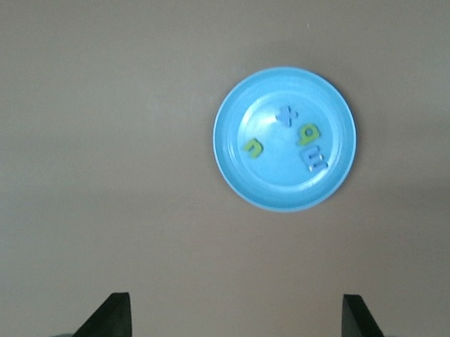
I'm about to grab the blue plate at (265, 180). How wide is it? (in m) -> ~0.201 m.
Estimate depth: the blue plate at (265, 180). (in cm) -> ~53.2 cm.
